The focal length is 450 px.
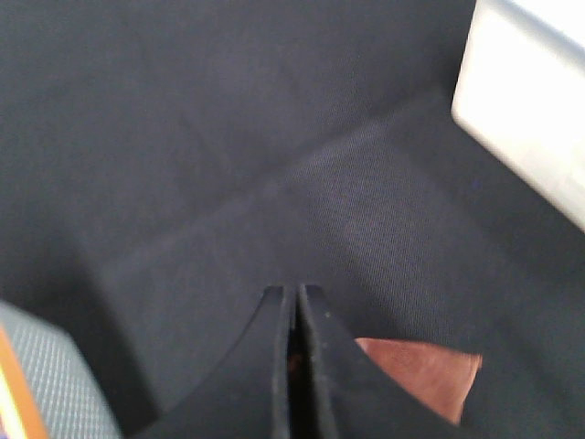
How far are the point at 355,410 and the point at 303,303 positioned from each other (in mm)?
41

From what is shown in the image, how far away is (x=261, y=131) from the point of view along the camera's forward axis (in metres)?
0.462

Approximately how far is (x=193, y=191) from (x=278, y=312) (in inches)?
13.85

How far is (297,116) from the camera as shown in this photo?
0.466 m

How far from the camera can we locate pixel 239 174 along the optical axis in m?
0.441

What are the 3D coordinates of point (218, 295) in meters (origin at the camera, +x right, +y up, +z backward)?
(-0.062, -0.083, -0.387)

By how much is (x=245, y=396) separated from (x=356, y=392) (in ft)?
0.057

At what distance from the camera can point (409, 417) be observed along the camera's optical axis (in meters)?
0.063

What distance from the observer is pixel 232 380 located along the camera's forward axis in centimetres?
7.5

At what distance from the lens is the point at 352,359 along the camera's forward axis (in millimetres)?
82

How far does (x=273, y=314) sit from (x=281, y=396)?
0.095ft

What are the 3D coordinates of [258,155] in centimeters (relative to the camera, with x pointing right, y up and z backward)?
(-3.2, 4.3, -44.8)

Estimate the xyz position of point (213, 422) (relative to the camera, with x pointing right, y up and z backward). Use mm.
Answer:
(-11, -30, -62)

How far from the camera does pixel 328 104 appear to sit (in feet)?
1.540

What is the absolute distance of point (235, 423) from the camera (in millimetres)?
62

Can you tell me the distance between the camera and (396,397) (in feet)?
0.229
